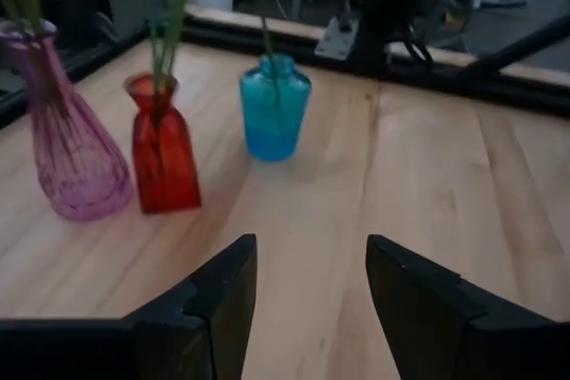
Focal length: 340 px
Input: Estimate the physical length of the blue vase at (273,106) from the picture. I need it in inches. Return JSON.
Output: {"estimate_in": 4.1}
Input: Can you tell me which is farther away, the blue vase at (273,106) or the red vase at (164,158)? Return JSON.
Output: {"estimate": "blue vase"}
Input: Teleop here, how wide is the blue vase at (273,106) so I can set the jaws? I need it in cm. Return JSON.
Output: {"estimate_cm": 6.2}
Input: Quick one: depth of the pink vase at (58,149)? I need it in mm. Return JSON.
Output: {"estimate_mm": 247}
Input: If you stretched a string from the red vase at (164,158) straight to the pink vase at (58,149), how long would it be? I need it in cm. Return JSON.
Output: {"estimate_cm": 7.3}
